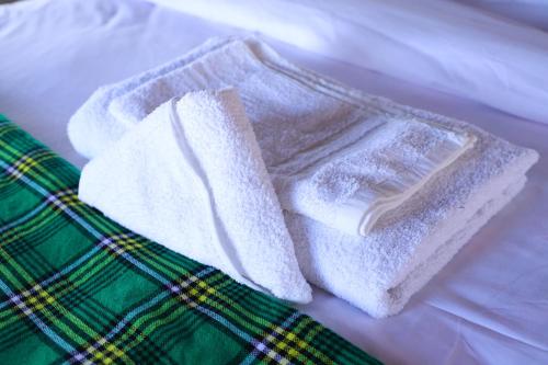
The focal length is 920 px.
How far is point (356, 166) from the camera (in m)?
0.784
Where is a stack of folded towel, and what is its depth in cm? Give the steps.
Pixel: (295, 163)
Edges: (71, 130), (502, 206)
Size in pixels = sqrt((502 - 71)^2 + (206 - 130)^2) = 438 px
Real size ≈ 37.5 cm
Depth = focal length * real size / size in pixels = 920 * 37.5 / 438 = 78.8 cm
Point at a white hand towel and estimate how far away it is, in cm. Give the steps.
Pixel: (309, 132)
Edges: (115, 86), (427, 178)
Size in pixels = sqrt((427 - 115)^2 + (178 - 86)^2) = 325 px
Real size ≈ 30.1 cm
Depth = focal length * real size / size in pixels = 920 * 30.1 / 325 = 85.2 cm
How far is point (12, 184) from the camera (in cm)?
88.0
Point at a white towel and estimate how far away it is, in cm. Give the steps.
Pixel: (331, 136)
Edges: (167, 67), (466, 238)
Size in pixels = sqrt((466 - 167)^2 + (238 - 67)^2) = 344 px
Real size ≈ 31.1 cm
Depth = focal length * real size / size in pixels = 920 * 31.1 / 344 = 83.2 cm
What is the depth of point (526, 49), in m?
1.015
